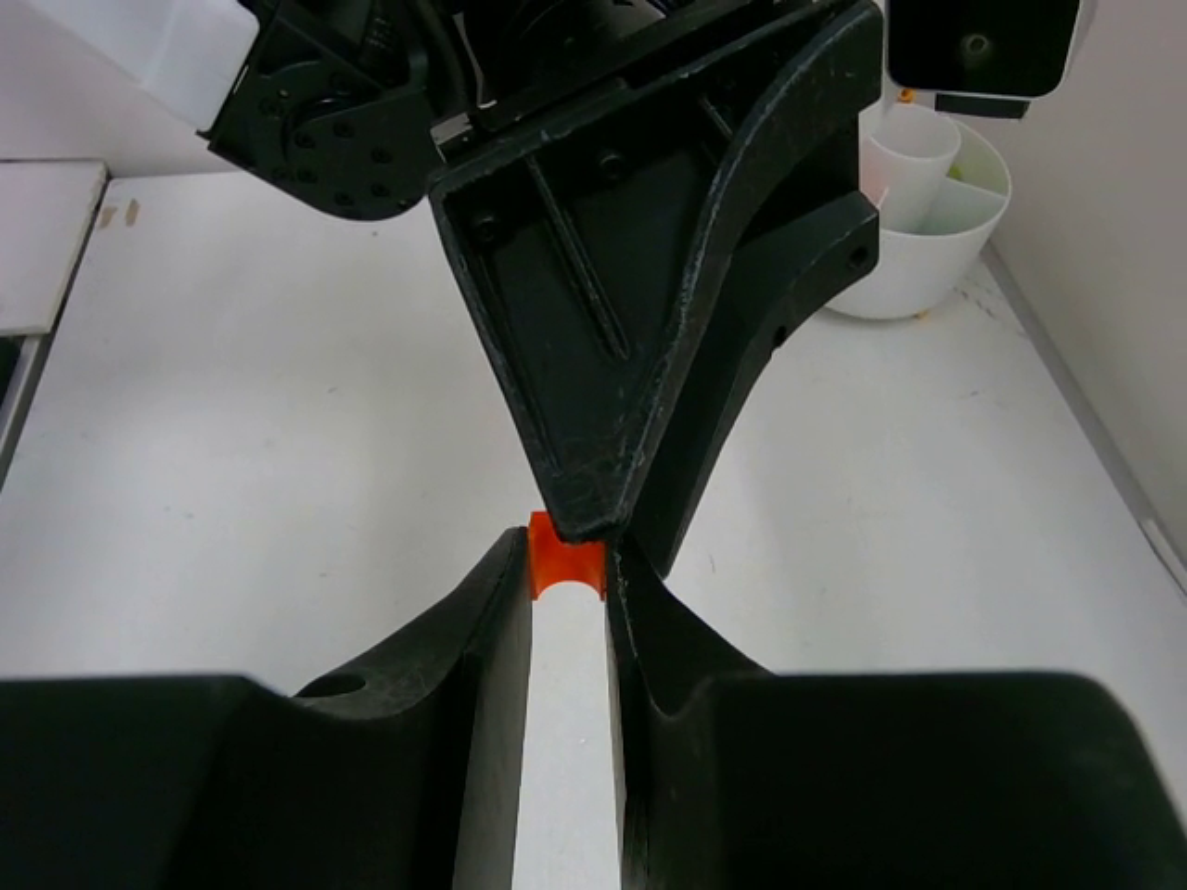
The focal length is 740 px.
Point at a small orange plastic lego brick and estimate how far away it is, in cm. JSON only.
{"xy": [553, 570], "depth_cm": 11.7}
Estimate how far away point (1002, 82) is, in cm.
17.6
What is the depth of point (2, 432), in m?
0.463
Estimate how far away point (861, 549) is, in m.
0.437
